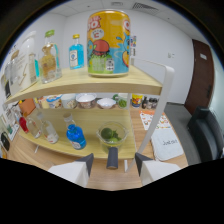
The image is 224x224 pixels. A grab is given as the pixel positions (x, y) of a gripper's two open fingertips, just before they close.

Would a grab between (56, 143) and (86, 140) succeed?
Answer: No

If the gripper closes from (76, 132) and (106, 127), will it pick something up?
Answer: No

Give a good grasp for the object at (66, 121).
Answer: [[58, 133], [84, 120]]

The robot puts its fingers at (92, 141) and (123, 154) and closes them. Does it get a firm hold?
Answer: Yes

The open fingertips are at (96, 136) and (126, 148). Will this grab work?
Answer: Yes

